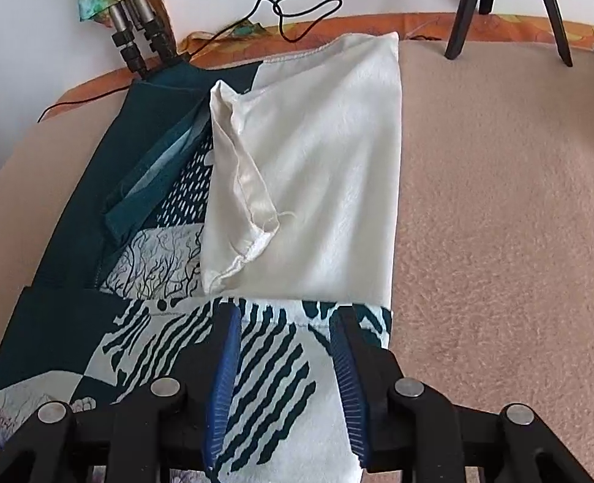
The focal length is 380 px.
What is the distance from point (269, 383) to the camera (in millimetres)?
163

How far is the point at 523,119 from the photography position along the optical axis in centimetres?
23.9

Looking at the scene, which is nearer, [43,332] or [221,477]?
[221,477]

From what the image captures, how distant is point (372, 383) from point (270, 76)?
0.327m

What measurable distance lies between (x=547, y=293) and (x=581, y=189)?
85 mm

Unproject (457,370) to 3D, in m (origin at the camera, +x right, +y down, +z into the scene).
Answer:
(0.077, 0.062, 0.162)

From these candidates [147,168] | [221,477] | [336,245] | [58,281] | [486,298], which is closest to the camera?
[221,477]

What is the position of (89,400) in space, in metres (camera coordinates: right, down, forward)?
(-0.120, 0.096, 0.184)

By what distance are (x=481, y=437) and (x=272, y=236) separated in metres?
0.172

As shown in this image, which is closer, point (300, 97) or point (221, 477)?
point (221, 477)

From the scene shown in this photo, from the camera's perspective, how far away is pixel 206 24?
440 mm

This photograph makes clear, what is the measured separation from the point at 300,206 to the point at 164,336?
11.5 cm

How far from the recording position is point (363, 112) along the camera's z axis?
0.882 feet

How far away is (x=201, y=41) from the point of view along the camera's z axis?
42.5 centimetres

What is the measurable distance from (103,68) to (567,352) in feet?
2.280

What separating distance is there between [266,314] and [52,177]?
1.145 feet

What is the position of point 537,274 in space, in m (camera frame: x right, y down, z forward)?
(0.132, 0.020, 0.176)

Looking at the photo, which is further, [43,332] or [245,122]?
[245,122]

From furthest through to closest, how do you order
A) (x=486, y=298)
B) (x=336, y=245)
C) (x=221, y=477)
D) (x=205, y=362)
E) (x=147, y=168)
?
(x=147, y=168) > (x=336, y=245) > (x=486, y=298) > (x=221, y=477) > (x=205, y=362)

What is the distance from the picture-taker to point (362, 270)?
0.202 meters

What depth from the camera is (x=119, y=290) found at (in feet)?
0.791

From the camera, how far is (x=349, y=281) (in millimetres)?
199

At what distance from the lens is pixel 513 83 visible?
0.265 metres
